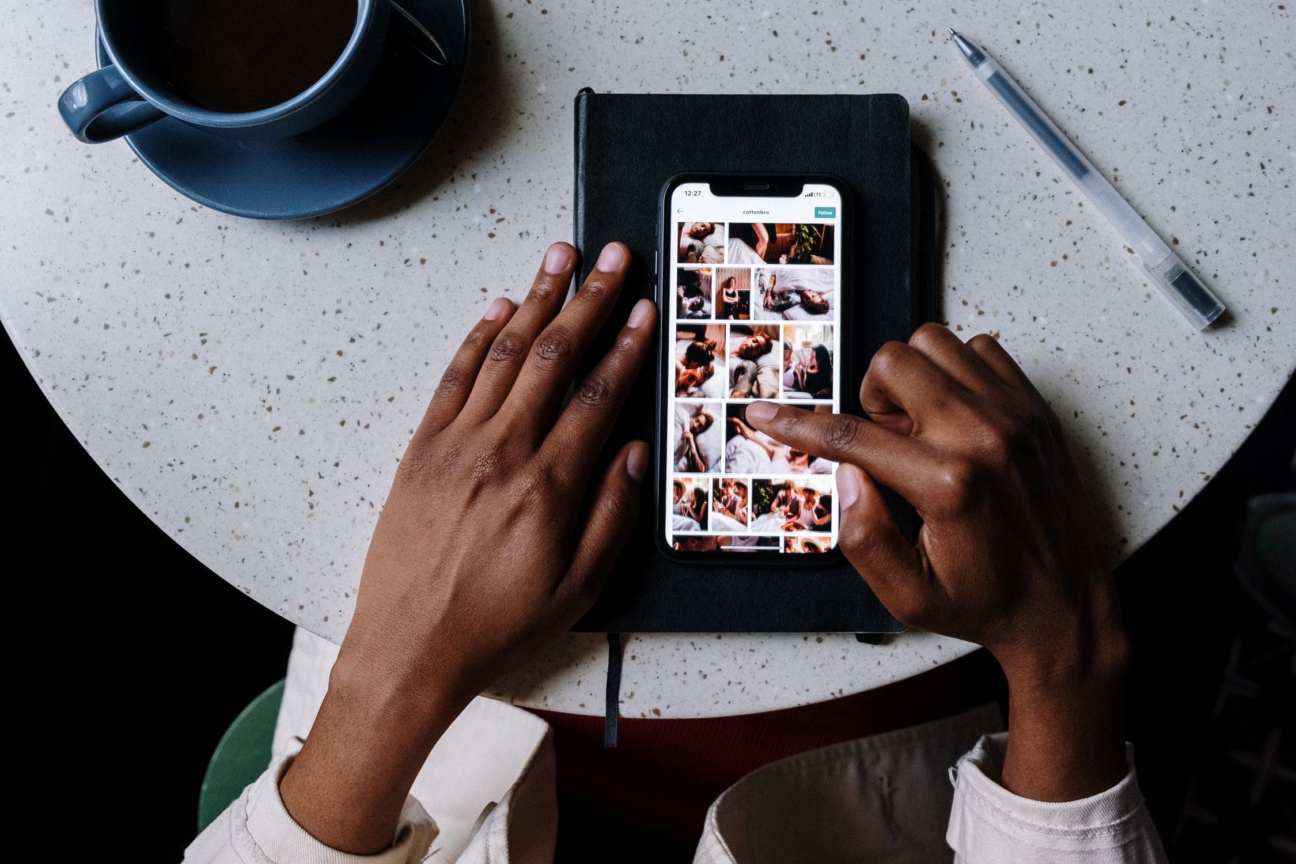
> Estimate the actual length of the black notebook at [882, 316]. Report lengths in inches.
8.3
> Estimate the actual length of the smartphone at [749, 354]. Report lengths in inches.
5.7
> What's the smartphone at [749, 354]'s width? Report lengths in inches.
2.7
